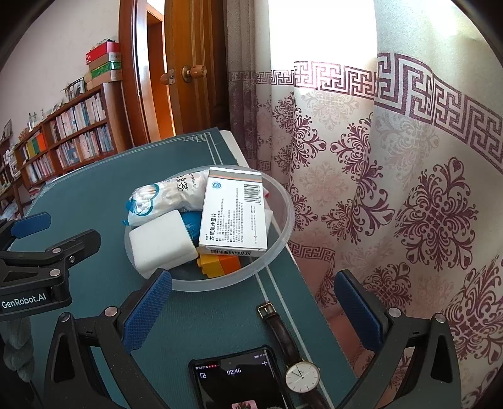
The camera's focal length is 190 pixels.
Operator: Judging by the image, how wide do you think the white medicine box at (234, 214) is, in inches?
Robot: 2.5in
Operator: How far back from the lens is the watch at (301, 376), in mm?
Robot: 118mm
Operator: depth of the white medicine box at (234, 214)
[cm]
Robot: 19.0cm
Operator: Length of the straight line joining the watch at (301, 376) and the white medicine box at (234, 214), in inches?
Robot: 6.6in
